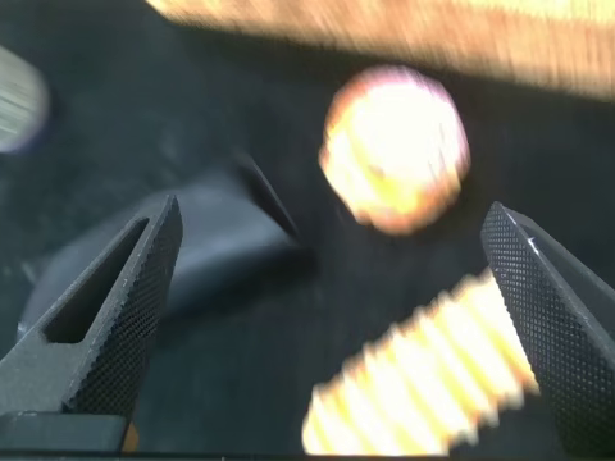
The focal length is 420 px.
> Work out how far the bun at [392, 146] is from the bread roll at [432, 377]. A rough figure will do. Answer in a sentence.
The direct distance between the bun at [392, 146] and the bread roll at [432, 377] works out to 0.11 metres.
> Work out how far the point at [7, 234] is from the point at [150, 395]. A rough figure will do. Answer in a sentence.
The direct distance between the point at [7, 234] and the point at [150, 395] works out to 0.14 metres.
> Work out how far the point at [391, 301] is from the point at [122, 347]. A rough figure will do. Answer in a sentence.
The direct distance between the point at [391, 301] and the point at [122, 347] works out to 0.18 metres.
> Work out how far the point at [611, 54] is from the point at [30, 46]. A rough figure will do. Answer in a sentence.
The direct distance between the point at [611, 54] and the point at [30, 46] works out to 0.35 metres.
